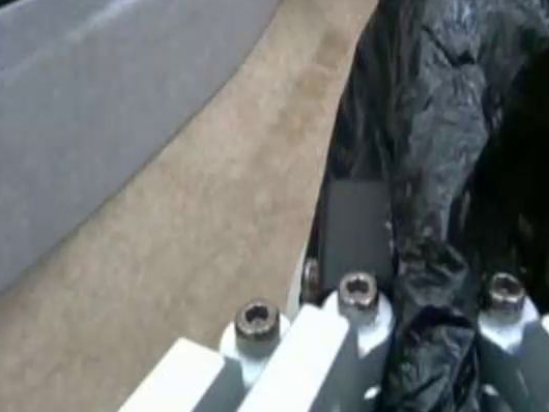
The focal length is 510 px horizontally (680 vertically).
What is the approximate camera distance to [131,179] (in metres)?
0.59

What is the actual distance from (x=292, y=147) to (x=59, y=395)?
1.102 ft

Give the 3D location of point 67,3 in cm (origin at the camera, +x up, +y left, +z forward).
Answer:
(12.4, 16.5, 43.7)

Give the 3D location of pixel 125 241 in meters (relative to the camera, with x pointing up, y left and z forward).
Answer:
(-0.026, 0.146, 0.544)

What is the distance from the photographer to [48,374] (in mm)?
460

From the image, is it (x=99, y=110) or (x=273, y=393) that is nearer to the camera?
(x=273, y=393)

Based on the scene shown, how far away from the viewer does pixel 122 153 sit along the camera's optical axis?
0.55 meters

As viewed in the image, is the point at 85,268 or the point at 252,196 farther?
the point at 252,196

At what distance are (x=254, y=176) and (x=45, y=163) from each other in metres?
0.23

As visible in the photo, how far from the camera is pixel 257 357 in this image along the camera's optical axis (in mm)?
91

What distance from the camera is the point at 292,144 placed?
26.27 inches

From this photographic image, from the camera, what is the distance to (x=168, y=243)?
0.56m

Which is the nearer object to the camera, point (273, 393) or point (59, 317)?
point (273, 393)

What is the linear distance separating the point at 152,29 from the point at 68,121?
10.4 centimetres

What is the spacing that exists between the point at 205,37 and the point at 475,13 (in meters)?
0.53

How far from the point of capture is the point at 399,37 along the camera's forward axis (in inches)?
4.46

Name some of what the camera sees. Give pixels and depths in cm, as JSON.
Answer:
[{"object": "bag", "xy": [477, 57], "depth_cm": 10.1}]

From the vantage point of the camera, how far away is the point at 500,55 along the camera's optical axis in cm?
10.2
